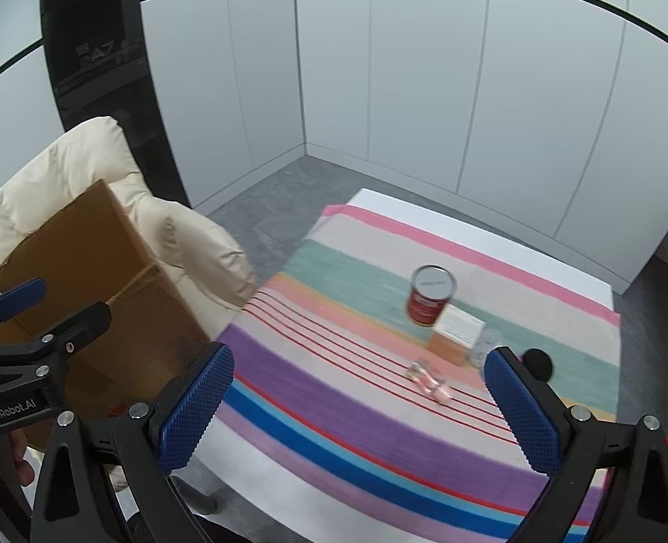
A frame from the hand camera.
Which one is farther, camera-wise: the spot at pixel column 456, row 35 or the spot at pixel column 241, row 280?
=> the spot at pixel column 456, row 35
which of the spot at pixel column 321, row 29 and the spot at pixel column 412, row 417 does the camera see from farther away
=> the spot at pixel column 321, row 29
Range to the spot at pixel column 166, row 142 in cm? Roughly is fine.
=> 99 centimetres
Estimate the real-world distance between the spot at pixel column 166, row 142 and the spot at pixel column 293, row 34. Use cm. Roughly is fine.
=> 81 centimetres
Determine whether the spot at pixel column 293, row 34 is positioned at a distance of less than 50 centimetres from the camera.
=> no
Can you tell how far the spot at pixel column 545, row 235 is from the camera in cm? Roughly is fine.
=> 102 centimetres
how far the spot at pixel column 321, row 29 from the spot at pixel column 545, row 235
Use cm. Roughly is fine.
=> 135 centimetres
